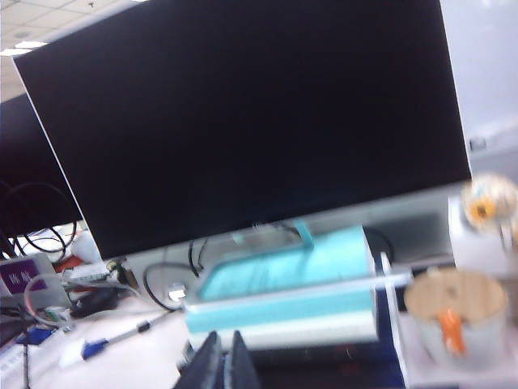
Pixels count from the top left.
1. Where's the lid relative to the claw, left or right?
right
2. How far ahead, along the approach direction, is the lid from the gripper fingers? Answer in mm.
around 239 mm
